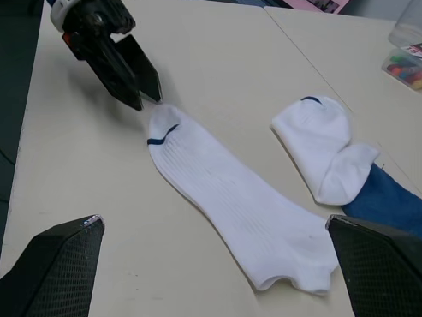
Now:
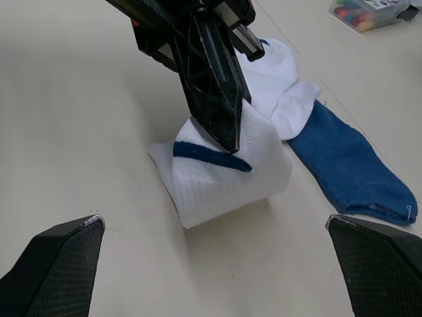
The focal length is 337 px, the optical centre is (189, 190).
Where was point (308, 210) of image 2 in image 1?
hidden
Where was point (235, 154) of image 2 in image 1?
moved
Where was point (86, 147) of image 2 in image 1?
[130, 204]
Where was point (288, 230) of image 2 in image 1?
[343, 310]
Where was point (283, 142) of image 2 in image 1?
[336, 207]
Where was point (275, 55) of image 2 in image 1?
[327, 113]
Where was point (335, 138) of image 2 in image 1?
[395, 206]
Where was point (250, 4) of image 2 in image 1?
moved
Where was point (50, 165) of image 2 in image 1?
hidden
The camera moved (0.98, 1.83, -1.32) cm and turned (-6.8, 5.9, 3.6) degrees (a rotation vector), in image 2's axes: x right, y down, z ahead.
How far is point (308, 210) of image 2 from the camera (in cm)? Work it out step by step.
Same point in image 1: hidden, so can't triangulate
Estimated depth ~ 28.3 cm
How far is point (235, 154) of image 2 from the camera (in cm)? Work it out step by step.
Same point in image 1: it moved, so can't triangulate
Estimated depth ~ 17.5 cm
